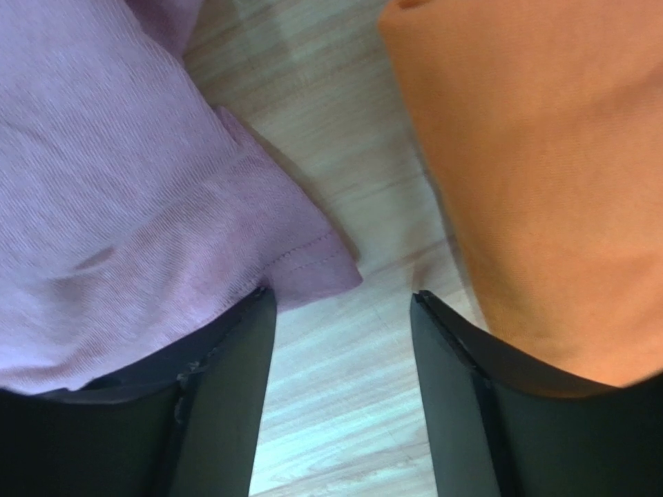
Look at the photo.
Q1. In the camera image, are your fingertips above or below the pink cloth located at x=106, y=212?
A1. Below.

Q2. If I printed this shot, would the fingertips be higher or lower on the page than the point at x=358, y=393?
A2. Higher.

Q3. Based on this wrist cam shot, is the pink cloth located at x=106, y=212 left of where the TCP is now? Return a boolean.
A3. True

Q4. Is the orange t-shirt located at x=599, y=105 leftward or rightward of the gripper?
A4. Right.

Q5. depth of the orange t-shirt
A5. 86 mm.

